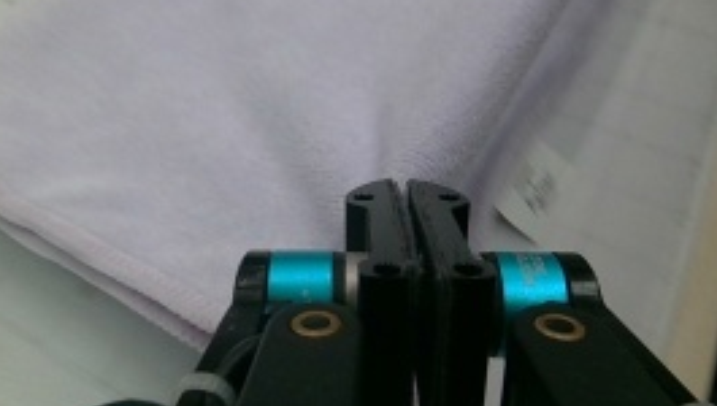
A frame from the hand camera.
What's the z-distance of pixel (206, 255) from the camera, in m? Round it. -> Pixel (206, 255) has a depth from the camera of 0.16 m.
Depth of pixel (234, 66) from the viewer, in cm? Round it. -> The z-distance from the camera to pixel (234, 66) is 20 cm.
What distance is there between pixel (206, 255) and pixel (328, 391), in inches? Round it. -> Pixel (328, 391) lies at a distance from pixel (206, 255) of about 4 in.
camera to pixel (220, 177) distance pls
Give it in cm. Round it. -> The distance from the camera to pixel (220, 177) is 17 cm.
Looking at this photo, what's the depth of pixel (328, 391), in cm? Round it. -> Pixel (328, 391) has a depth from the camera of 6 cm.
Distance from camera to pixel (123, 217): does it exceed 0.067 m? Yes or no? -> Yes.
